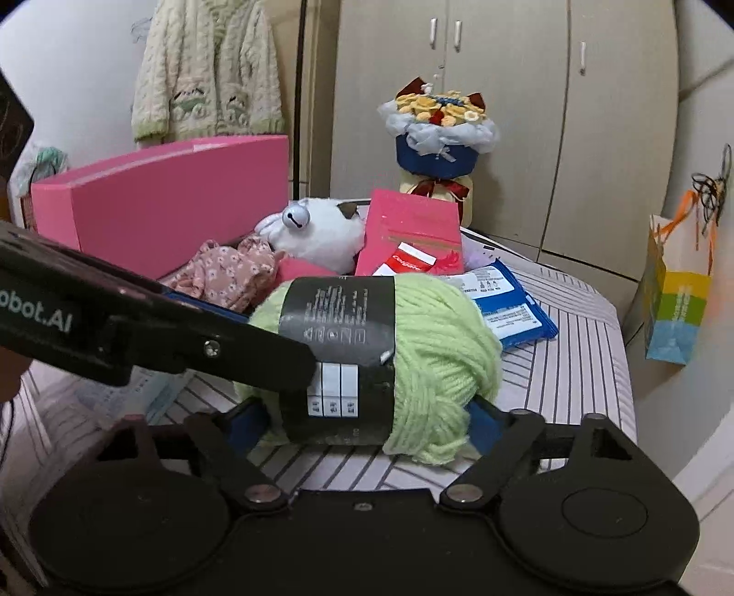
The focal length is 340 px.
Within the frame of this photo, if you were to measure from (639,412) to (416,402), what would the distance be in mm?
806

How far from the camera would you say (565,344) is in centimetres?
24.2

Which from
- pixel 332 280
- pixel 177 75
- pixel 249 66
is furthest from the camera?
pixel 249 66

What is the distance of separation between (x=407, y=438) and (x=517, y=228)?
947mm

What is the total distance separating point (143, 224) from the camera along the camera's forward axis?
243mm

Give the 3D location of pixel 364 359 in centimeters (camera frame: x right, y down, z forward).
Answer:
(0.0, 1.3, 11.2)

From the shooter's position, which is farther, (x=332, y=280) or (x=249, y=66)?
(x=249, y=66)

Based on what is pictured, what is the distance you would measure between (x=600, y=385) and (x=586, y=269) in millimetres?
837

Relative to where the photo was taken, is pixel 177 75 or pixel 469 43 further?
pixel 177 75

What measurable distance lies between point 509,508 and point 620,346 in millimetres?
291

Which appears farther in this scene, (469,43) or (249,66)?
(249,66)

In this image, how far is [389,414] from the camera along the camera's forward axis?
0.115 m

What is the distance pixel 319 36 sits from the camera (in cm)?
94.5

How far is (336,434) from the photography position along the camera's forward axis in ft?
0.395

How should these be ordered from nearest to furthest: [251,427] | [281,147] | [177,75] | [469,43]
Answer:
[251,427], [281,147], [469,43], [177,75]

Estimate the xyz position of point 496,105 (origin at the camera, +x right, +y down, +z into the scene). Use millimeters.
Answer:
(368, -588, 756)

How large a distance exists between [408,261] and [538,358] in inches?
5.05

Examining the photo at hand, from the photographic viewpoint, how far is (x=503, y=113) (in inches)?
29.87

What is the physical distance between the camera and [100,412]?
0.425 ft

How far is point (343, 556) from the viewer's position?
1.70 inches

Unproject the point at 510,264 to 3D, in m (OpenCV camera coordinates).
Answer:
(0.173, -0.064, 0.372)

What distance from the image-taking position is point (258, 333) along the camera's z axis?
0.095 m

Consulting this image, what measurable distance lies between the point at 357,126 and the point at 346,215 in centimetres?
86.5
